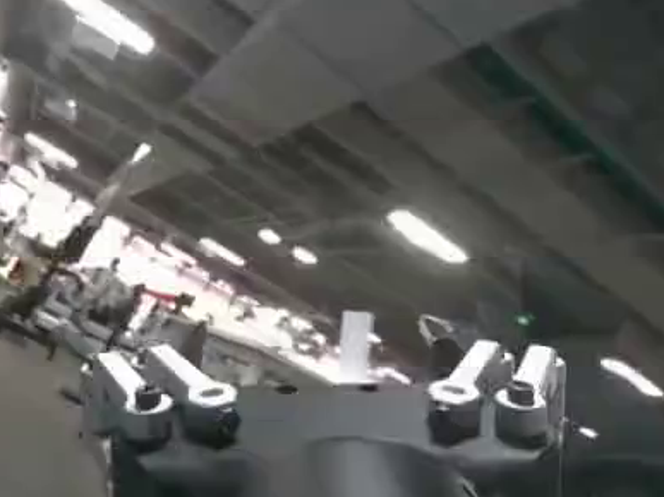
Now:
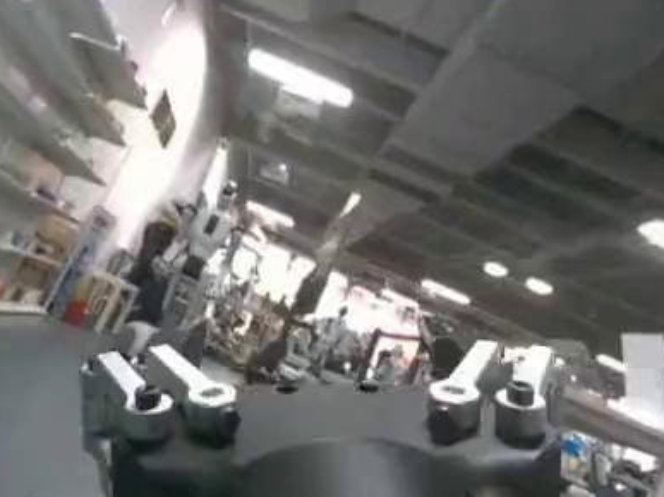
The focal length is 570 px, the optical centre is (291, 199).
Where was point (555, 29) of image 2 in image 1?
[347, 26]
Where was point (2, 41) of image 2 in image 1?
out of view
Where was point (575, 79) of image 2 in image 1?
[358, 76]
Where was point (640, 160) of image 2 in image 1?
[400, 157]
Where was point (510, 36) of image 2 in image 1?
[308, 22]
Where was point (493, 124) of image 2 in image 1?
[283, 101]
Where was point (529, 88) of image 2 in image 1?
[318, 74]
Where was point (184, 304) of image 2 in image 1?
out of view
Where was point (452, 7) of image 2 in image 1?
out of view
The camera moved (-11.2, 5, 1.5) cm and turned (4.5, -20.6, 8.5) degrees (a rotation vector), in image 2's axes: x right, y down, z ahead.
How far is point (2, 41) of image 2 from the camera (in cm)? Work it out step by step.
Match in image 1: out of view, so can't triangulate
Depth ≈ 259.6 cm
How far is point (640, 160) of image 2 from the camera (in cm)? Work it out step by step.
Match in image 1: (400, 157)
Lens distortion: small
Corrected for the turn = (400, 157) rotated by (-4.5, 20.6, -8.5) degrees = (632, 165)
Shift in x = 632 - 640 = -8 px, too small to triangulate
Depth ≈ 571.7 cm
